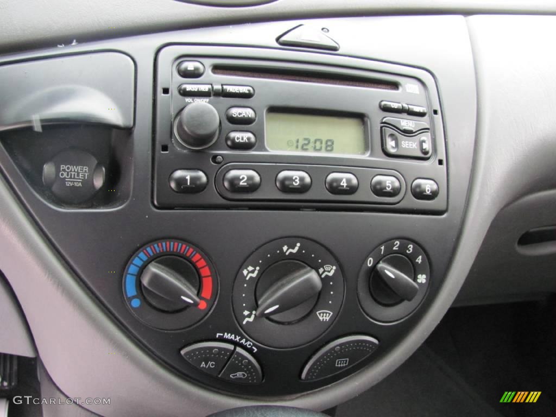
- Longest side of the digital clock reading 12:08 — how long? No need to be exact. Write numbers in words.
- Six centimetres
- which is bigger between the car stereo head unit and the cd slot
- The car stereo head unit
